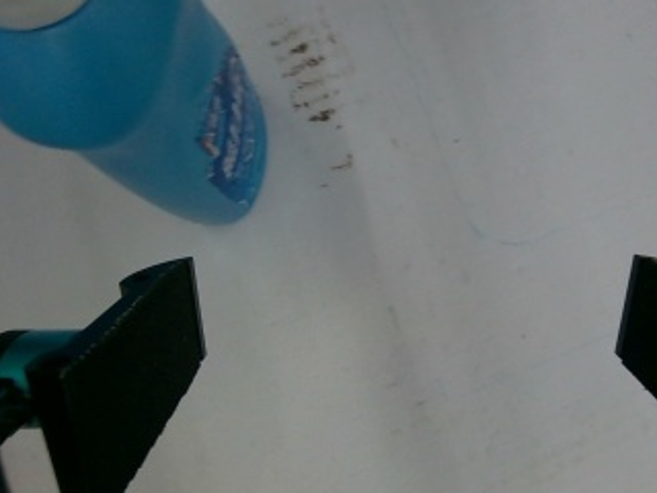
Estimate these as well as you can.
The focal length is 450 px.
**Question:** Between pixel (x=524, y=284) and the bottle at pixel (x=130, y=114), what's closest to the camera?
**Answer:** The bottle at pixel (x=130, y=114).

